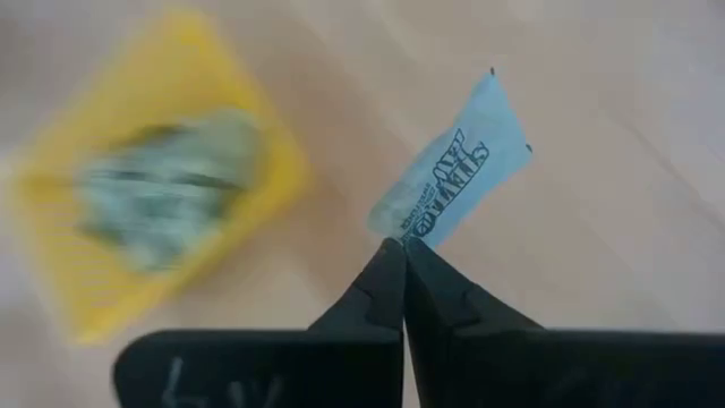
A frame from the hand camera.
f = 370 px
Query: What's the z-distance of the spot at pixel (325, 299) from the camera?
A. 21.6 cm
B. 10.8 cm
Result: A.
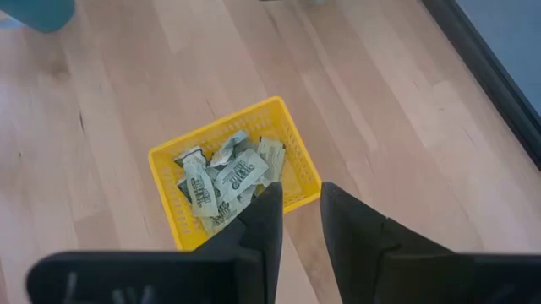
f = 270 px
Query: What's the z-distance of the spot at pixel (29, 139) from the camera?
A. 55.0 cm
B. 35.6 cm
Result: B.
